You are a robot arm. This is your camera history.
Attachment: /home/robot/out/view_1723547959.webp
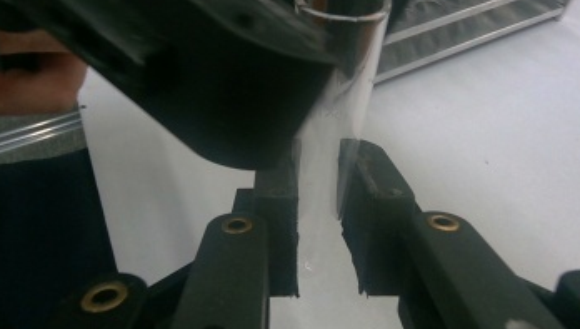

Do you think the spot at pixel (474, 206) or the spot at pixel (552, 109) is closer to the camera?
spot at pixel (474, 206)
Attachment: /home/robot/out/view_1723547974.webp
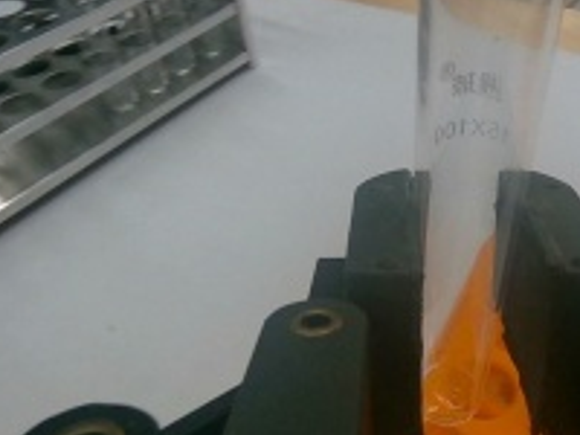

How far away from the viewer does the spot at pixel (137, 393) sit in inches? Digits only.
9.3
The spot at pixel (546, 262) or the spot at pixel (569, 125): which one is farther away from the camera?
spot at pixel (569, 125)
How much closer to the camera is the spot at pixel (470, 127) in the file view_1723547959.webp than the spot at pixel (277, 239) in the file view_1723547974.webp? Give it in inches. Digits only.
1.9
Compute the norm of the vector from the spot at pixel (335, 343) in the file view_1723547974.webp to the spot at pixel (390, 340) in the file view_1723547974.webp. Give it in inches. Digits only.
0.4
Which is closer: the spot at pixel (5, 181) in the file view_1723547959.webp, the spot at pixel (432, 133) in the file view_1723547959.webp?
spot at pixel (432, 133) in the file view_1723547959.webp
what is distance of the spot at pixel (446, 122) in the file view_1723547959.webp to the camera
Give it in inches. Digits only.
9.4
